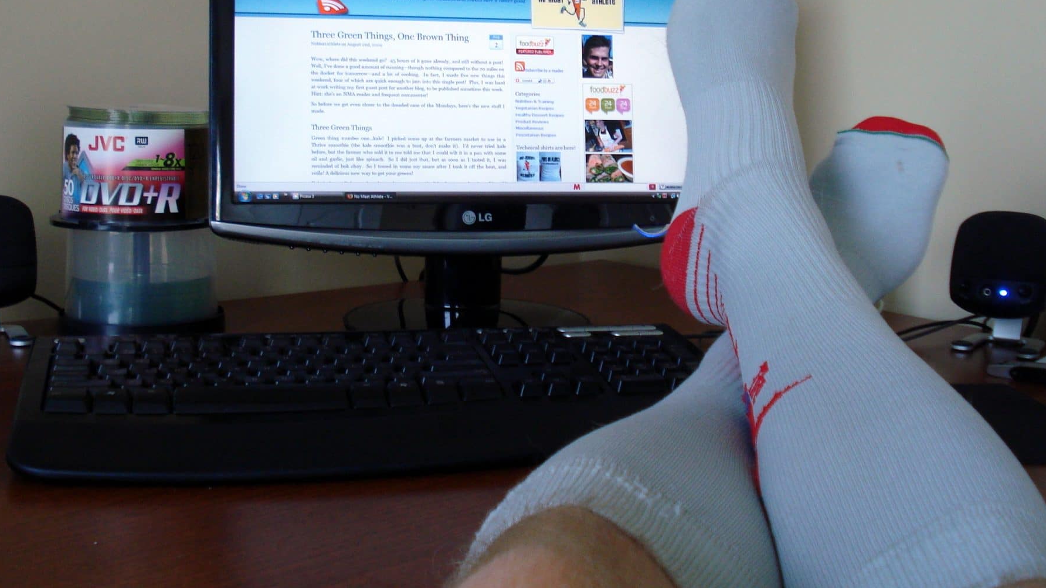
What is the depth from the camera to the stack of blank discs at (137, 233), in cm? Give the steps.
Edges: (135, 109), (135, 330)
True size across the line of sight ~ 20.1 cm
Size in the image = 330 - 109 = 221 px
Focal length ~ 890 px
Distance = focal length * true size / size in the image = 890 * 20.1 / 221 = 80.9 cm
